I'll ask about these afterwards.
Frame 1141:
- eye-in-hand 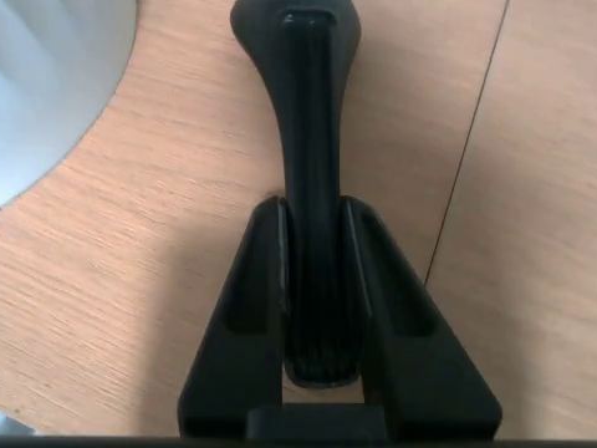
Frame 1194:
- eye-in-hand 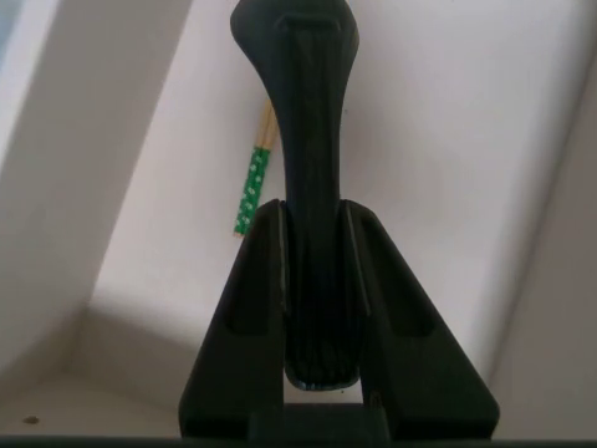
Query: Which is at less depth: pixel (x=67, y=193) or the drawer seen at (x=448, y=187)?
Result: pixel (x=67, y=193)
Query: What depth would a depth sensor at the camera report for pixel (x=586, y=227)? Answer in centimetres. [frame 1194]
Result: 26.1
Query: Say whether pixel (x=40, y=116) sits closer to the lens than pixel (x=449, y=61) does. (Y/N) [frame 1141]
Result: Y
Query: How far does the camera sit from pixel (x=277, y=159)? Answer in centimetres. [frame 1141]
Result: 15.1
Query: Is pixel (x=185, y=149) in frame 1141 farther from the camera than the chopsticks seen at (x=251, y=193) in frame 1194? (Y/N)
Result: N
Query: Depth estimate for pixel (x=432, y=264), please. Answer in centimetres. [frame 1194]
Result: 34.2
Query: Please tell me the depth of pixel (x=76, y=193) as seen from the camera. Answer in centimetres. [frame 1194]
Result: 28.0
